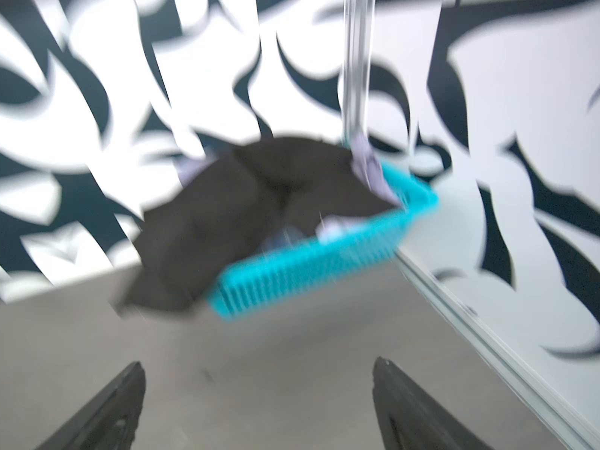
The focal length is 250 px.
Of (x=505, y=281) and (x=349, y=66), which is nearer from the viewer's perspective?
(x=505, y=281)

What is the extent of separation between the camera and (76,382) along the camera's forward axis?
283mm

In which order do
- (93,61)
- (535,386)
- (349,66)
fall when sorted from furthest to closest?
(349,66) > (93,61) > (535,386)

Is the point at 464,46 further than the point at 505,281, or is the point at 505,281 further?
the point at 505,281

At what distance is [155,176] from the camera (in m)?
0.435

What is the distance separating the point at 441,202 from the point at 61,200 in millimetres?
619

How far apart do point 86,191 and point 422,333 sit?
560 millimetres

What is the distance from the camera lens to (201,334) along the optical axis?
0.331m

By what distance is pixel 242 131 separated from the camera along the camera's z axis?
45.9cm

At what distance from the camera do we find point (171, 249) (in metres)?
0.274

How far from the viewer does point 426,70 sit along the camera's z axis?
35.6 centimetres

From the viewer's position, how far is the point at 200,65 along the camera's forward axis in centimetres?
38.4

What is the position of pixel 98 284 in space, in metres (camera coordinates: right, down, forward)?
(-0.372, 0.104, 0.411)

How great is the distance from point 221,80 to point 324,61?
0.183m

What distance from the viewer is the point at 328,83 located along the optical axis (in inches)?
18.80

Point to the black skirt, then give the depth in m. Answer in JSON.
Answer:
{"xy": [228, 203], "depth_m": 0.330}

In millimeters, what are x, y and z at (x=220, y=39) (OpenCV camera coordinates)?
(-125, -269, 380)

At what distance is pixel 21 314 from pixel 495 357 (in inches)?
27.55

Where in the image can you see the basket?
[306, 268]
